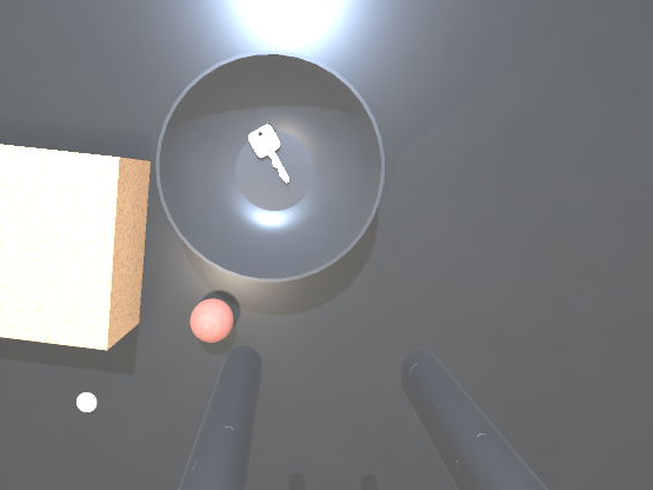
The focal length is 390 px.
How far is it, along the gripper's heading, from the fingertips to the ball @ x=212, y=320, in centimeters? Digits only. 23.6
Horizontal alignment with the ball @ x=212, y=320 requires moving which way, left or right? left
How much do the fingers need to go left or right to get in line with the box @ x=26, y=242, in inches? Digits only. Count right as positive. -9.6
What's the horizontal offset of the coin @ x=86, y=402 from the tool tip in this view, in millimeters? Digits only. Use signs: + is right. -235
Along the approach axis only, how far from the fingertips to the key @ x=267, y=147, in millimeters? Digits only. 266
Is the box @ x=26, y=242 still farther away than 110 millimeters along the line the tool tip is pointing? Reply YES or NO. YES
